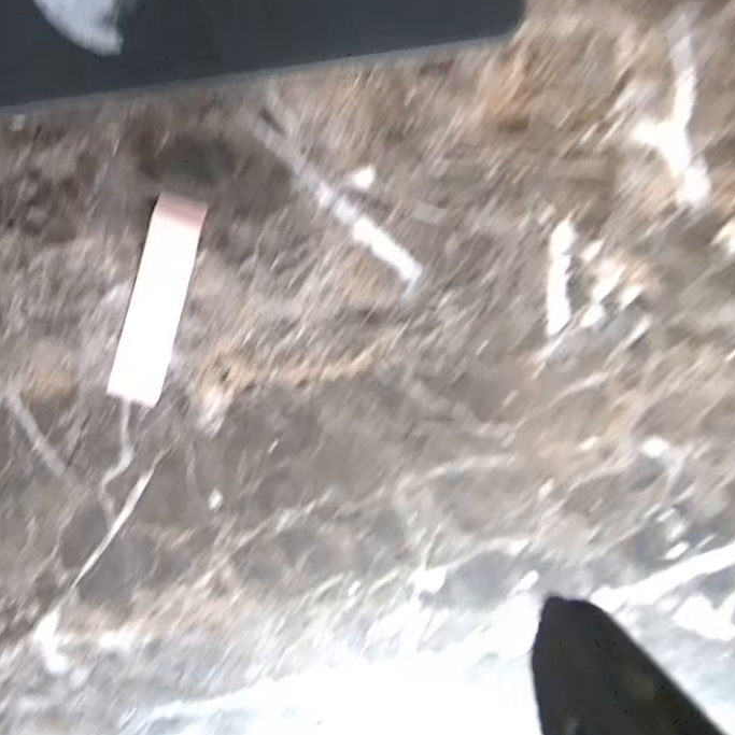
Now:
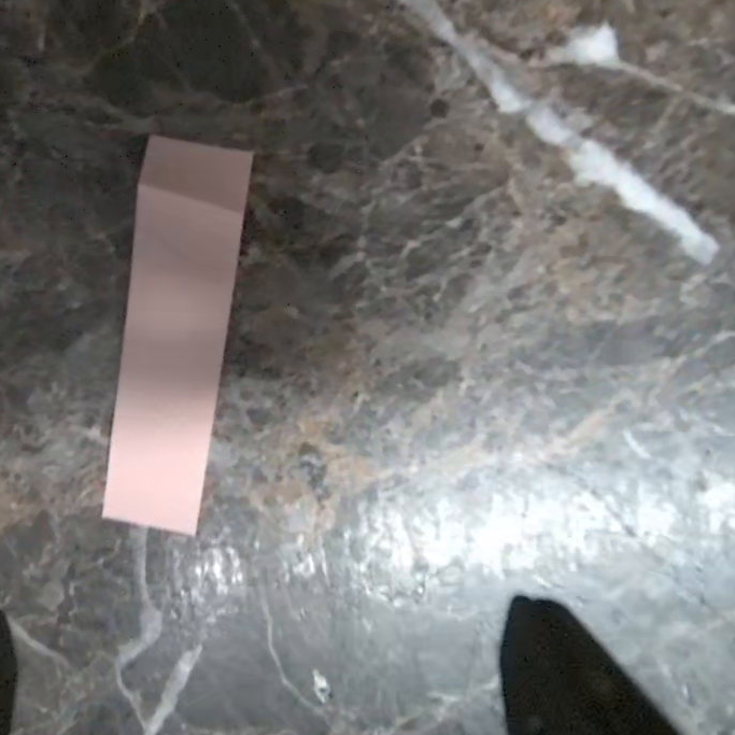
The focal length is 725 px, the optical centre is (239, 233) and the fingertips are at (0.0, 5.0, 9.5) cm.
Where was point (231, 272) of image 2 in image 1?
[191, 264]
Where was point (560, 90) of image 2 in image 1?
[348, 195]
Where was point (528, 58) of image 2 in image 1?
[336, 178]
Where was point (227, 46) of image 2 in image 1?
[201, 158]
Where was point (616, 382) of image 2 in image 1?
[374, 337]
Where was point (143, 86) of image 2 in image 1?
[160, 172]
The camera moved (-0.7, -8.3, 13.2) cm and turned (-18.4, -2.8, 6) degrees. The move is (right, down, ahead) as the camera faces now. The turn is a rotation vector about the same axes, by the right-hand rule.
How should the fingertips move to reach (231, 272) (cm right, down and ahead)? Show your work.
In image 1: (191, 264)
Lens distortion: small
With the camera's turn undone = (191, 264) rotated by (18.4, 2.8, -6) degrees = (217, 30)
Parallax in y = 30 - 272 = -242 px
Pixels from centre = 30 - 233 = -203 px
Depth = (focal length * move down - pixels from centre * move ahead) / parallax = (725 * (-8.3) - (-203) * 13.2) / (-242) = (-6017.5 - (-2679.6)) / (-242) = -3337.9 / (-242) = 13.8 cm
Right of the camera = (x - centre x) * depth / focal length = (231 - 239) * 13.8 / 725 = -0.2 cm
Down from the camera = (y - centre y) * depth / focal length = (272 - 233) * 13.8 / 725 = 0.7 cm
Offset = (right, down, depth) - fingertips = (-0.2, 0.7, 13.8) - (0.0, 5.0, 9.5) = (-0.2, -4.3, 4.3) cm
Between the fingers? no
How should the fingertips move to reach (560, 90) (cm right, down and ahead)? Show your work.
In image 1: (348, 195)
Lens distortion: small
With the camera's turn undone = (348, 195) rotated by (18.4, 2.8, -6) degrees = (377, -67)
Parallax in x = 377 - 560 = -183 px
Pixels from centre = 377 - 239 = 138 px
Depth = (focal length * move right - pixels from centre * move ahead) / parallax = (725 * (-0.7) - 138 * 13.2) / (-183) = (-507.5 - 1821.6) / (-183) = -2329.1 / (-183) = 12.7 cm
Right of the camera ≈ 5.6 cm
Down from the camera ≈ -2.3 cm
Offset = (right, down, depth) - fingertips = (5.6, -2.3, 12.7) - (0.0, 5.0, 9.5) = (5.6, -7.3, 3.2) cm
Between the fingers? no
